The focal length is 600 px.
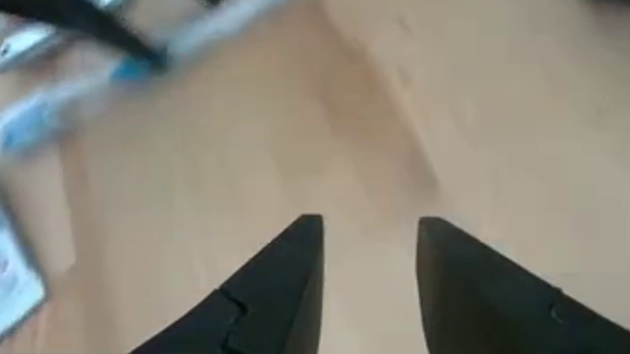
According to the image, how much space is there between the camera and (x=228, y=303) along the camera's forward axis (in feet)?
0.238

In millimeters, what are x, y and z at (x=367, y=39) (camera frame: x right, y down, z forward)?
(20, -51, 223)

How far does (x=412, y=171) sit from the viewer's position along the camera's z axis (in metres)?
0.195

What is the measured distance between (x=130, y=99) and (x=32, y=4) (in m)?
0.061

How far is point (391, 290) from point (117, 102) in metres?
0.158

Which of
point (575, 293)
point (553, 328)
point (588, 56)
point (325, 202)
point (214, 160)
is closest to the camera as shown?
point (553, 328)

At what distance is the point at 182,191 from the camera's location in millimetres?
235

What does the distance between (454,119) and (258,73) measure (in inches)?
3.37

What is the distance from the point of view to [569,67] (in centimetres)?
18.4

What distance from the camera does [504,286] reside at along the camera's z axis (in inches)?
3.03

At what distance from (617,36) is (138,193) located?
184 millimetres

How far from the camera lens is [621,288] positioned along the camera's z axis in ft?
0.512

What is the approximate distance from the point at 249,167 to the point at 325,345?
0.237 feet

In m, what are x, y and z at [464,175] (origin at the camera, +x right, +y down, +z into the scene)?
(0.046, -0.001, 0.186)

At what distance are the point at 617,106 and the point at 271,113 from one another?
120 millimetres

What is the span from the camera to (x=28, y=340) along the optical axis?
0.795 feet

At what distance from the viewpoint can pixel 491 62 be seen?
0.644 ft

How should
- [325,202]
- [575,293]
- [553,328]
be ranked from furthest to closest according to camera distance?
[325,202] > [575,293] > [553,328]

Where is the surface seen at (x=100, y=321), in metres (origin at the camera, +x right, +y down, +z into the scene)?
(-0.079, 0.053, 0.229)

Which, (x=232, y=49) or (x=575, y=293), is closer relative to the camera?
(x=575, y=293)

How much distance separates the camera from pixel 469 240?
94 millimetres

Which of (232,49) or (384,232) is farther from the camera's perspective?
(232,49)

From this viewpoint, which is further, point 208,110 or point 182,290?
point 208,110
